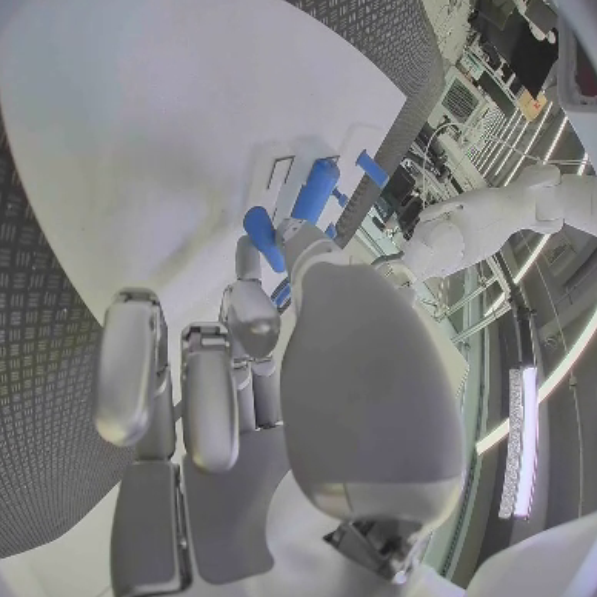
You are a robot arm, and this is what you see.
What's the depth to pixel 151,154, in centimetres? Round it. 6 cm
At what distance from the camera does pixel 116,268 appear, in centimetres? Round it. 8 cm
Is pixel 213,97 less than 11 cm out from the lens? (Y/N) Y
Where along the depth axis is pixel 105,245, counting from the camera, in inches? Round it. 3 in
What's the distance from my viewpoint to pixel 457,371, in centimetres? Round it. 123 cm
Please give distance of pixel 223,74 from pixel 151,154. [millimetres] 40 mm
